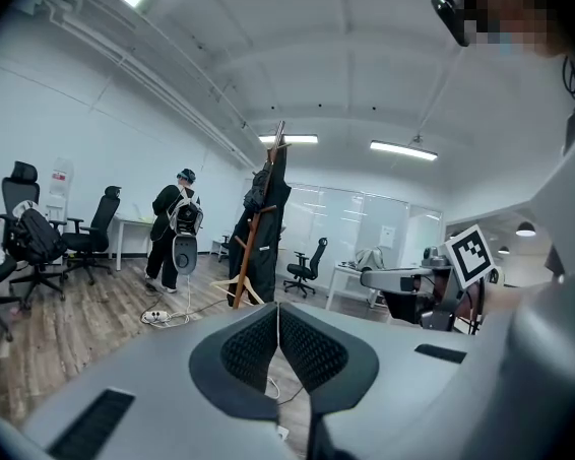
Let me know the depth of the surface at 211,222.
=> 3841 millimeters
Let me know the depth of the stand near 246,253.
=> 843 millimeters
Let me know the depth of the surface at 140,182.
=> 1936 millimeters
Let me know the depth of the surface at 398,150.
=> 2324 millimeters
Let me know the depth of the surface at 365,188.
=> 3609 millimeters
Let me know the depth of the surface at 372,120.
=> 2647 millimeters
